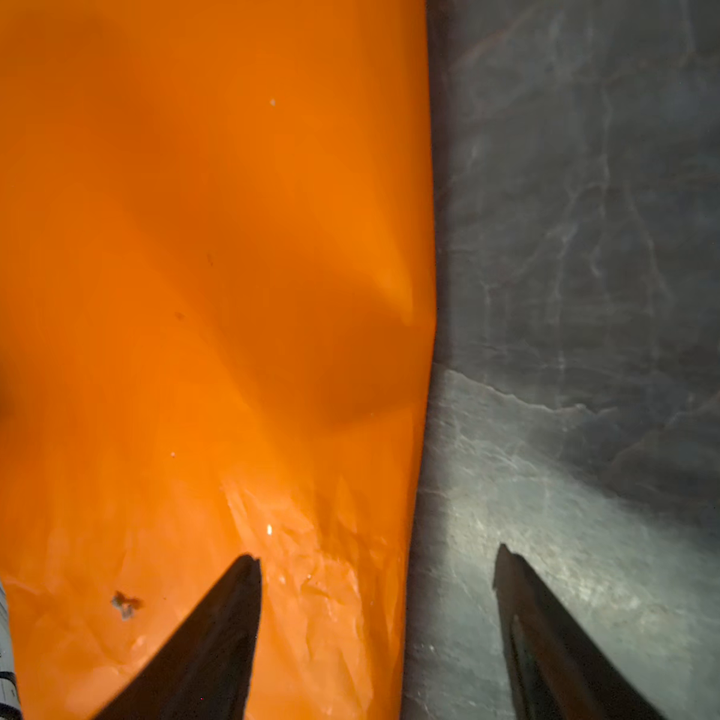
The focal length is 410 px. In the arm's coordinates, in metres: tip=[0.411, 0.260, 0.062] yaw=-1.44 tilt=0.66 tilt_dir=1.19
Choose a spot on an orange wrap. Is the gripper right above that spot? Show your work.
Orange wrap: at (165, 253)
Spot straight below the gripper: (453, 490)
Offset right in the image ~ -0.081 m
Offset up in the image ~ 0.072 m
Image right, in the arm's axes = (cos(yaw), sin(yaw)) = (cos(-1.44), sin(-1.44)) = (0.130, -0.991)
Image up, in the arm's axes = (-sin(yaw), cos(yaw)) = (0.991, 0.130)
Move = offset right * image right + offset up * image up = -0.081 * (0.130, -0.991) + 0.072 * (0.991, 0.130) = (0.061, 0.090) m
New position = tip + move = (0.411, 0.260) + (0.061, 0.090) = (0.472, 0.350) m
Length of the move = sqrt(0.061**2 + 0.090**2) = 0.109 m
Lined up (within 0.02 m)? 0.109 >= 0.02, so no
